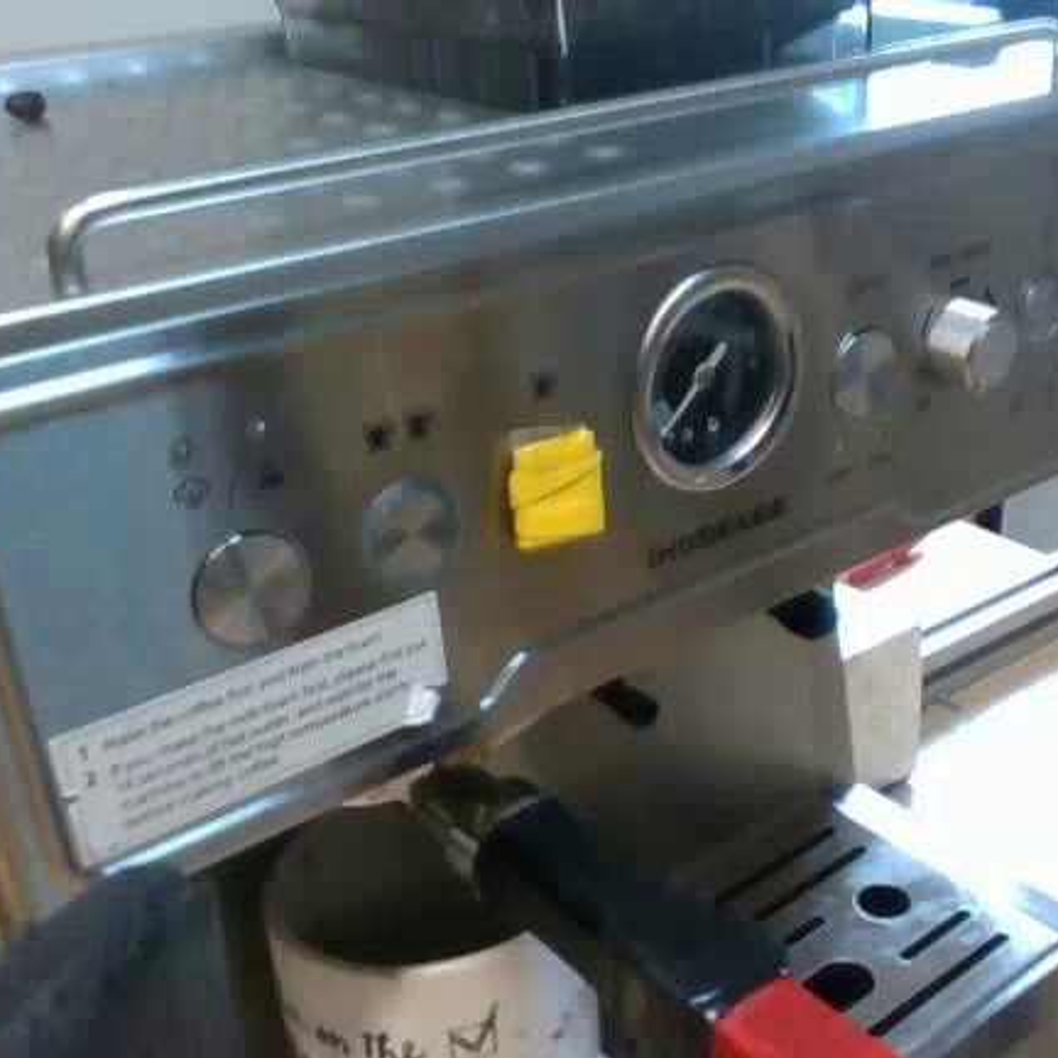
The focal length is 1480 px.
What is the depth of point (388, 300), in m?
0.24
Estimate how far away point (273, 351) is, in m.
0.23
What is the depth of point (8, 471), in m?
0.21
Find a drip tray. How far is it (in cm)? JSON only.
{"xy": [971, 944], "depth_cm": 47.9}
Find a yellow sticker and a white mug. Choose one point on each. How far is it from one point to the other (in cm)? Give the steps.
Yellow sticker: pixel (554, 488), depth: about 27.0 cm
White mug: pixel (395, 1056), depth: about 35.0 cm
Offset in the image plane: about 13.4 cm
Depth offset = 35.0 - 27.0 = 8.0 cm
Total distance = sqrt(offset in the image plane^2 + depth offset^2) = sqrt(13.4^2 + 8.0^2) = 15.6 cm
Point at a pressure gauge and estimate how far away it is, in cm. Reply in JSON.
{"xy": [718, 375], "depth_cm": 29.8}
